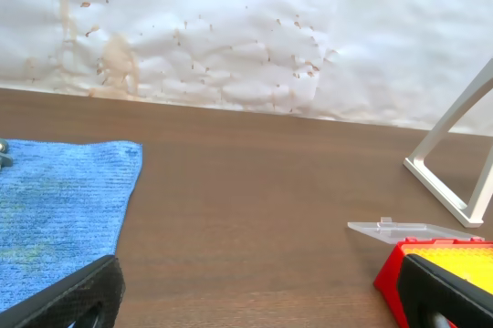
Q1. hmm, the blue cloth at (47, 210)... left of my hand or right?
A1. Left

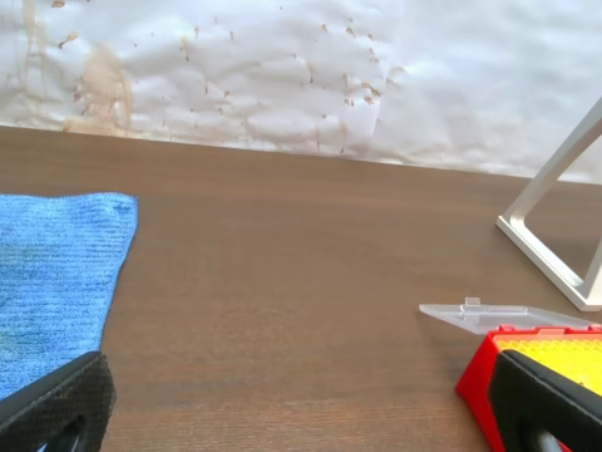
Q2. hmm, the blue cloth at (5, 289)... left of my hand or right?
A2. Left

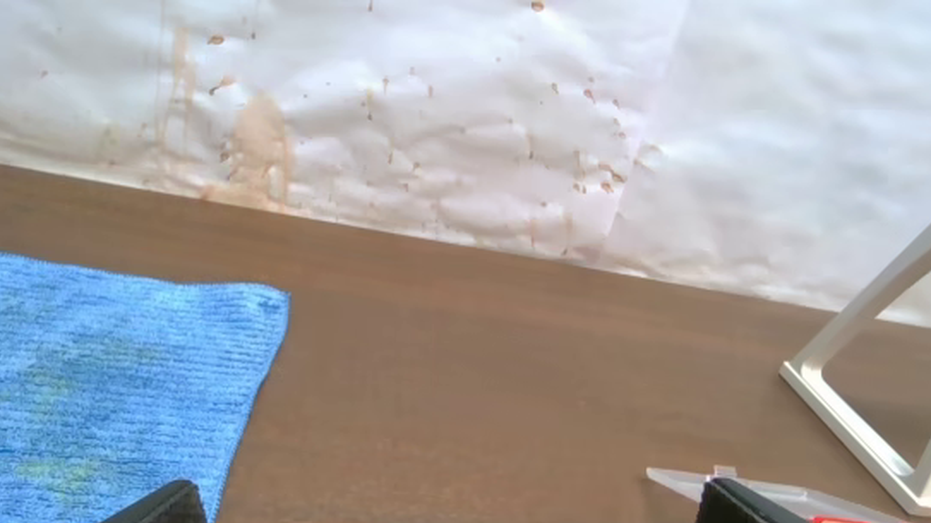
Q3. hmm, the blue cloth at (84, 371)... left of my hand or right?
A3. Left

